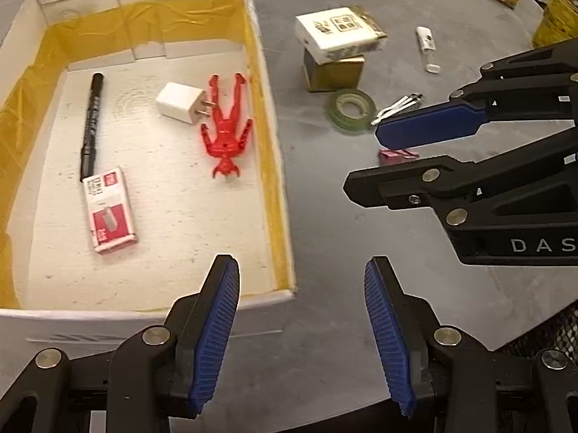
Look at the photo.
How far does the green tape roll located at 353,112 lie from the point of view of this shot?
376 millimeters
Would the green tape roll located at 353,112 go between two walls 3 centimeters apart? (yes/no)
No
